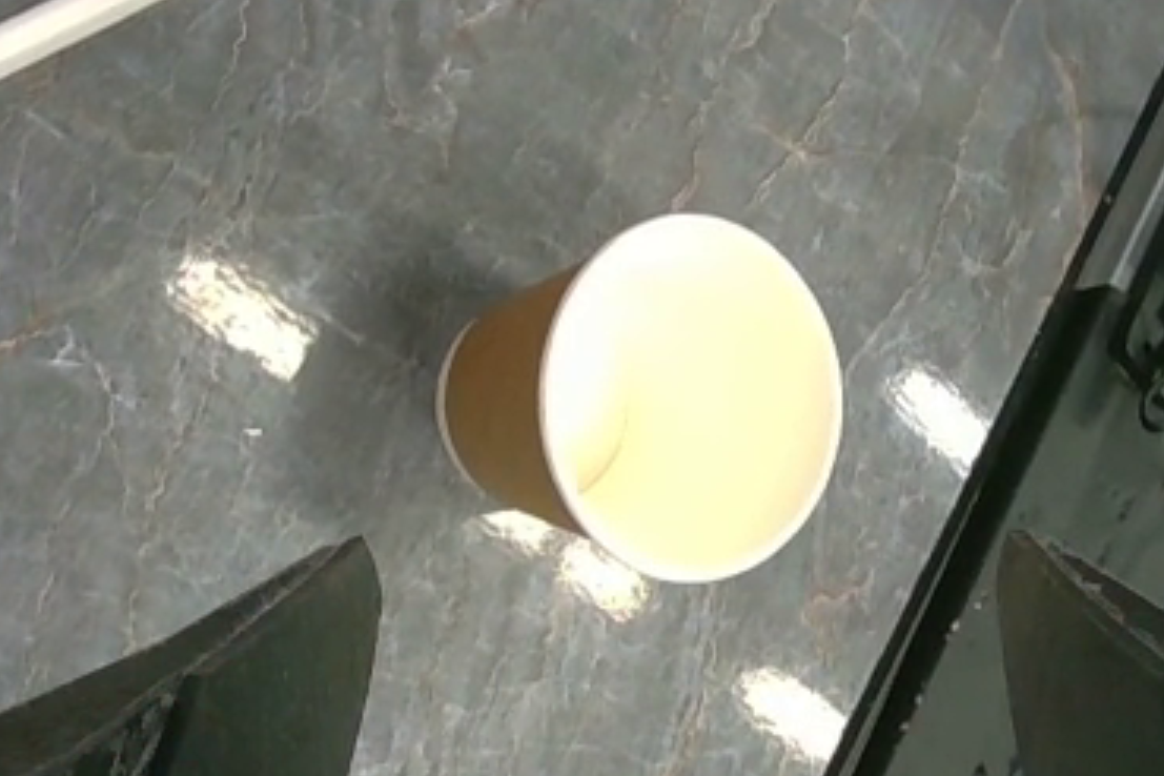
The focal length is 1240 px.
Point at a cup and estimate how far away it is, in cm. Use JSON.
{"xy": [648, 405], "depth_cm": 37.8}
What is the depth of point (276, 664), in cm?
11.4
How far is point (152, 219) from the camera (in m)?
0.315
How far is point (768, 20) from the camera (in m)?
0.432
